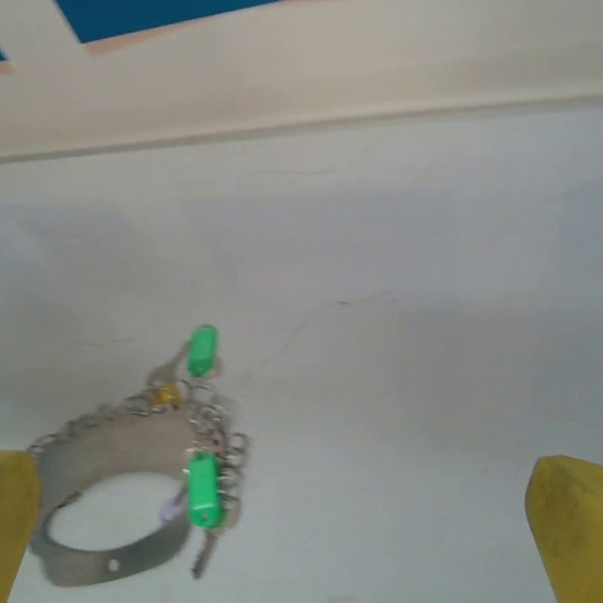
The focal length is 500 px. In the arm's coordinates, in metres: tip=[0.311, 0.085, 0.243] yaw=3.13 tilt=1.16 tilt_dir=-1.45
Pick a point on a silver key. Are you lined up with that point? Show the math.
Silver key: pixel (211, 534)
Going straight down, the gripper lands: below the picture
Offset right in the picture ≈ -0.115 m
Offset up in the picture ≈ 0.049 m
Picture right, in the arm's axes = (cos(yaw), sin(yaw)) = (cos(3.13), sin(3.13)) = (-1.000, 0.012)
Picture up, in the arm's axes = (-sin(yaw), cos(yaw)) = (-0.012, -1.000)
Move = offset right × picture right + offset up × picture up = -0.115 × (-1.000, 0.012) + 0.049 × (-0.012, -1.000) = (0.114, -0.050) m
New position = tip + move = (0.311, 0.085) + (0.114, -0.050) = (0.425, 0.035) m
Length of the move = √(0.114² + (-0.050)²) = 0.124 m
Lined up (within 0.02 m)? 0.124 ≥ 0.02, so no
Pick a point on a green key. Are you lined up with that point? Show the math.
Green key: pixel (206, 336)
Going straight down, the gripper lands: below the picture
Offset right in the picture ≈ -0.131 m
Offset up in the picture ≈ 0.206 m
Picture right, in the arm's axes = (cos(yaw), sin(yaw)) = (cos(3.13), sin(3.13)) = (-1.000, 0.012)
Picture up, in the arm's axes = (-sin(yaw), cos(yaw)) = (-0.012, -1.000)
Move = offset right × picture right + offset up × picture up = -0.131 × (-1.000, 0.012) + 0.206 × (-0.012, -1.000) = (0.129, -0.208) m
New position = tip + move = (0.311, 0.085) + (0.129, -0.208) = (0.440, -0.123) m
Length of the move = √(0.129² + (-0.208)²) = 0.245 m
Lined up (within 0.02 m)? 0.245 ≥ 0.02, so no
